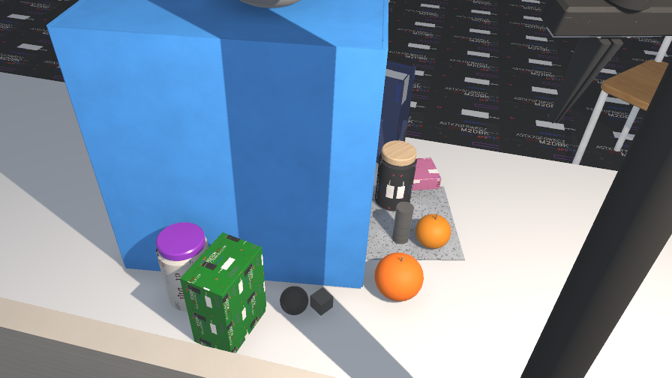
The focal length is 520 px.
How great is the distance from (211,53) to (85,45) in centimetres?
15.1

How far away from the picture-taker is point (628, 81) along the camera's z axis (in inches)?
80.31

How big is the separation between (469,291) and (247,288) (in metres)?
0.371

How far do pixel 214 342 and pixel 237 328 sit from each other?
1.61 inches

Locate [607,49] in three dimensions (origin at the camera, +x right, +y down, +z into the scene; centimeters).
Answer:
(28.2, -14.5, 53.9)

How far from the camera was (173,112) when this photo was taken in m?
0.663

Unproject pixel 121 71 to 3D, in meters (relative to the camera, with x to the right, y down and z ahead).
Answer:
(-0.262, -0.143, 0.631)

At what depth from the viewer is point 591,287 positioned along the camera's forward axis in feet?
1.254

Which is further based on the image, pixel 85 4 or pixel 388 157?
pixel 388 157

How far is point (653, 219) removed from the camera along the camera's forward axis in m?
0.330

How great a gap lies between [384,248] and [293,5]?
1.460ft

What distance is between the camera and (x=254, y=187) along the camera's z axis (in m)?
0.731

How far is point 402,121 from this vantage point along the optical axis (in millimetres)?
1069

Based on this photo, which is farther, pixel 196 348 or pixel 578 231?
pixel 578 231

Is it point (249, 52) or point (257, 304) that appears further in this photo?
point (257, 304)

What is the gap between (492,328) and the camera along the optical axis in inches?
31.55

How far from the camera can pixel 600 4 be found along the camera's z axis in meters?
0.496
